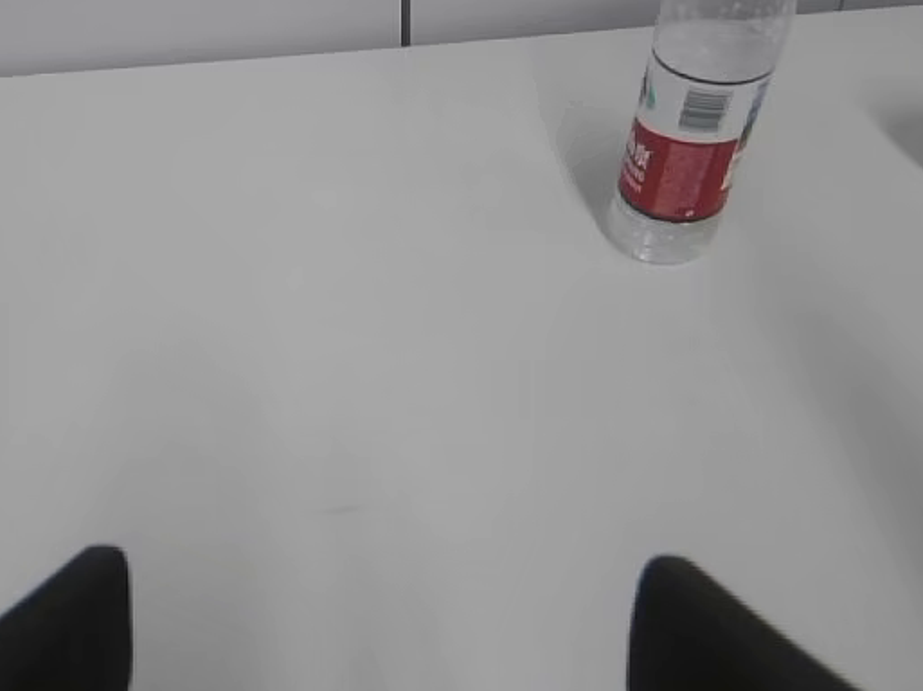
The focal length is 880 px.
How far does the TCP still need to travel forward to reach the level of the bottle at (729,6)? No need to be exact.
34 cm forward.

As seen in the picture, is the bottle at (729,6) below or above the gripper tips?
In the picture, the bottle at (729,6) is above the gripper tips.

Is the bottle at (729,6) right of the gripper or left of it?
Hmm, right.

